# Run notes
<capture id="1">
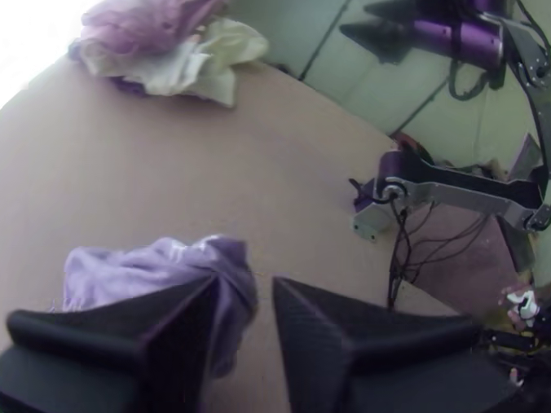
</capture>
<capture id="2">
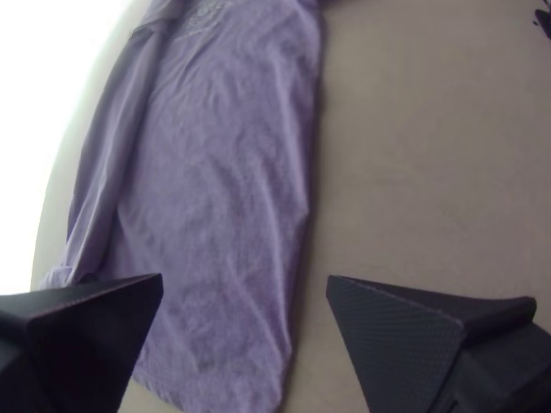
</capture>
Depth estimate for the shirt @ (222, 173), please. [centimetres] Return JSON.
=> {"result_cm": 22.1}
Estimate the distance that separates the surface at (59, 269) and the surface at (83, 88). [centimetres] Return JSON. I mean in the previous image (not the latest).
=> {"result_cm": 32.4}
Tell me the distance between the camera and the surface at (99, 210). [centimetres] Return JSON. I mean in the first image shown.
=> {"result_cm": 31.4}
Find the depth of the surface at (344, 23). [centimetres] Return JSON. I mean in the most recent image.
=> {"result_cm": 21.1}
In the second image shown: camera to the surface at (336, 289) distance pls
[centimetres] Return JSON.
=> {"result_cm": 10.5}
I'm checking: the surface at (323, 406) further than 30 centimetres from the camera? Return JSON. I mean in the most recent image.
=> {"result": false}
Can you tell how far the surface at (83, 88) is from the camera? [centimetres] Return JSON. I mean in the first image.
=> {"result_cm": 38.1}
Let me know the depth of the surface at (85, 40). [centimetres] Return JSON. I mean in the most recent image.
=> {"result_cm": 48.8}
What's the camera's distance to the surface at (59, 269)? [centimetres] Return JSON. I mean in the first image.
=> {"result_cm": 25.9}
